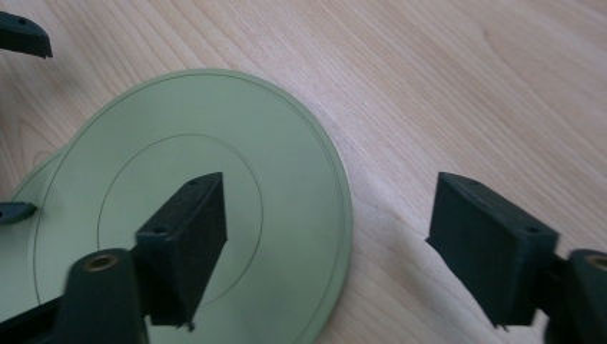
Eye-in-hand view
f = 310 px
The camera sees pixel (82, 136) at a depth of 16.7 centimeters.
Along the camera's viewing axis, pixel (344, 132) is 16.1 centimeters out.
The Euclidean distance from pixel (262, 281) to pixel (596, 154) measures 16.0 centimeters.
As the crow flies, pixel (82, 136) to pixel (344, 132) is 14.0 centimeters.
